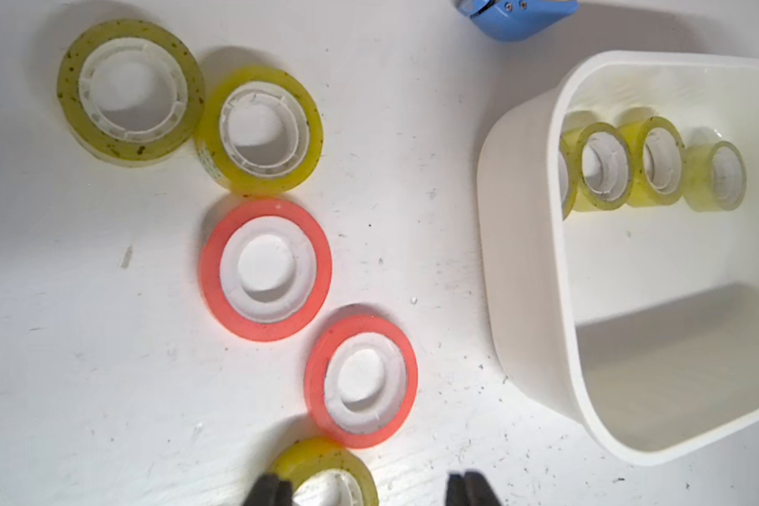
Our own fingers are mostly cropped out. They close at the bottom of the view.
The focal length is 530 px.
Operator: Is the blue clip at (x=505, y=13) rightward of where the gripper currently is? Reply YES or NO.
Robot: YES
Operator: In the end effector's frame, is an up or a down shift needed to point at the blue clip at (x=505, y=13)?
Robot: up
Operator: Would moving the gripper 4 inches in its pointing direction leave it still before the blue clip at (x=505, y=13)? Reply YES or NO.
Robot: YES
